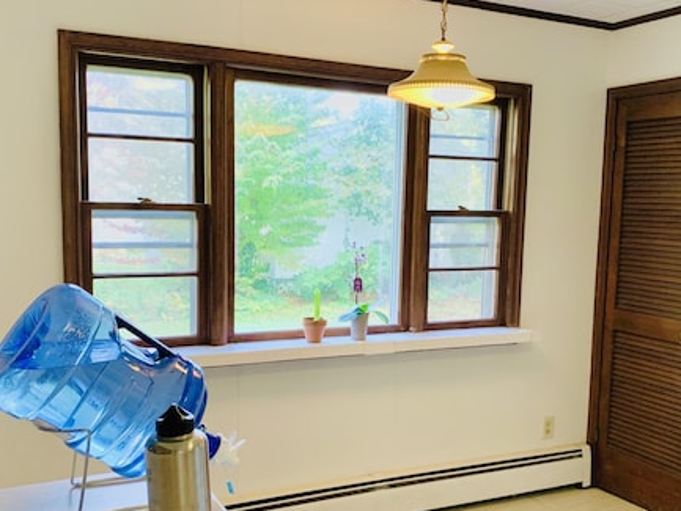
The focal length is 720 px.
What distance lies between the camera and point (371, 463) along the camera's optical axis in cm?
352

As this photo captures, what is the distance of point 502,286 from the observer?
12.7 ft

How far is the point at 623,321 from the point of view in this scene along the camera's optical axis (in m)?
3.92

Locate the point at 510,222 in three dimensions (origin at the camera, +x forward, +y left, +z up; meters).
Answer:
(3.81, -0.89, 0.17)

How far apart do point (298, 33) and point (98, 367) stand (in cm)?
211

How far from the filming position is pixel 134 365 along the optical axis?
1583mm

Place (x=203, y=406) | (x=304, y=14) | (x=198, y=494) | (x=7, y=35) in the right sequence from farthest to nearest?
1. (x=304, y=14)
2. (x=7, y=35)
3. (x=203, y=406)
4. (x=198, y=494)

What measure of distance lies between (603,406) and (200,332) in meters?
2.34

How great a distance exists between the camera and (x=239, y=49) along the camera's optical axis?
10.3 ft

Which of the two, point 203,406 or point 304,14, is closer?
point 203,406

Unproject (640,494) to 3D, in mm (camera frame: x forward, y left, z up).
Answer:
(3791, -1614, -1283)

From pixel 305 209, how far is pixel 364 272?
1.45ft

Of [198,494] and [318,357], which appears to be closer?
[198,494]

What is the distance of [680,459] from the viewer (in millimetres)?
3598

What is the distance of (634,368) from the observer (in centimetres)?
387

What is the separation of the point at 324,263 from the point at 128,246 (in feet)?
3.00

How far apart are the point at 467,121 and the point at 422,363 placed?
1259mm

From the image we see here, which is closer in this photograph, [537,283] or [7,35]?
[7,35]

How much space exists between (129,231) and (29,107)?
0.60 meters

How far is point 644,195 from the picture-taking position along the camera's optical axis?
150 inches

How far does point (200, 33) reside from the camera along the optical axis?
305 cm

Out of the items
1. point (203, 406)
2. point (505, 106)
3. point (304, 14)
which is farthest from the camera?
point (505, 106)

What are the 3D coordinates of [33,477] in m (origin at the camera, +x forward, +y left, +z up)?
(2.86, 1.22, -0.88)
